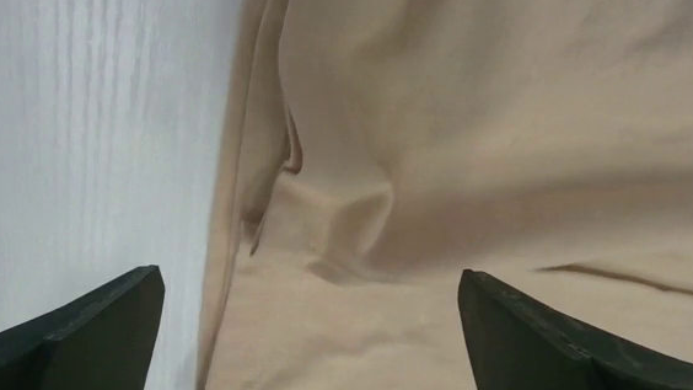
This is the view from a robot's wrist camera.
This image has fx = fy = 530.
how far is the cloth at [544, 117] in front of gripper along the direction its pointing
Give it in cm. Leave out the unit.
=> 6.4
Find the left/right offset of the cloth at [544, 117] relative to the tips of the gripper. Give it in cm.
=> 8.3 right
